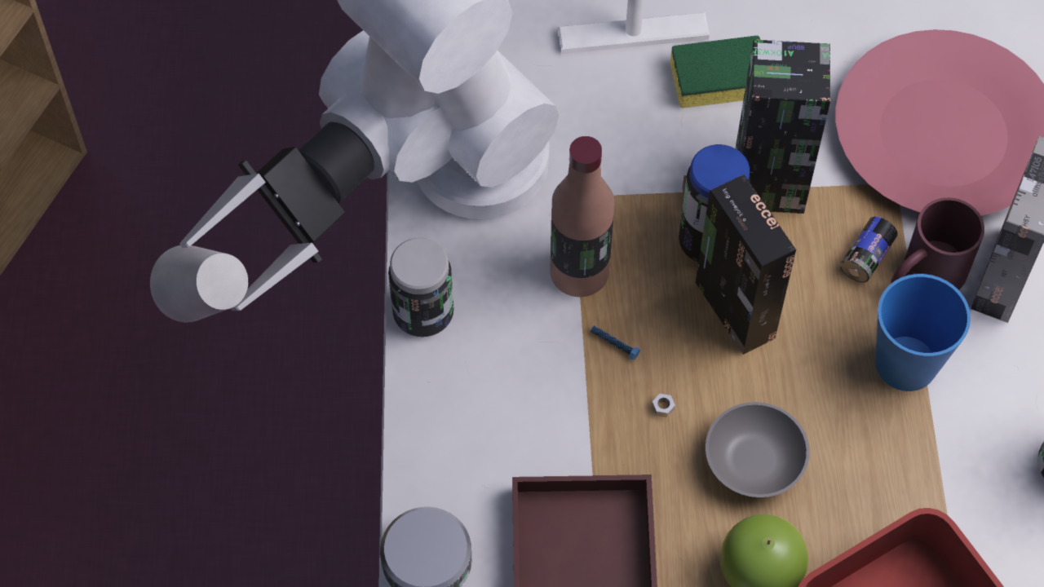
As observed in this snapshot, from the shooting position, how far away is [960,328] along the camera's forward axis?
2.007 metres

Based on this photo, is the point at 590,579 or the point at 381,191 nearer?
the point at 590,579

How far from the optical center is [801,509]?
200.9 centimetres

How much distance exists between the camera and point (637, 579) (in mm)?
1973

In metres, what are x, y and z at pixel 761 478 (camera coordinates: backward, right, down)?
(-2.020, 0.230, 0.178)

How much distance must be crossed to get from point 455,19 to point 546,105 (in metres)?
0.265

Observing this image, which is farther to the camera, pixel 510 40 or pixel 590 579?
pixel 510 40

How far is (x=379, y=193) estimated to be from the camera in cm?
313.1

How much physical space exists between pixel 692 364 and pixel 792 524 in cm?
21.4

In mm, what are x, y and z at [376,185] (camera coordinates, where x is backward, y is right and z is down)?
(-3138, -217, -161)

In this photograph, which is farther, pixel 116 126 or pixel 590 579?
pixel 116 126

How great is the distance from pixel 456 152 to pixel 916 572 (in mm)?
599

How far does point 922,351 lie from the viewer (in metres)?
2.084

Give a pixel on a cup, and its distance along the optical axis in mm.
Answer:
(918, 328), 2076 mm

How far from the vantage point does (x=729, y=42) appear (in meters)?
2.227

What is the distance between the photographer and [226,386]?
9.780 feet

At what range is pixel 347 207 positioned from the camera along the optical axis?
10.235 feet

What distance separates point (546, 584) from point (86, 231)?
136.1 cm
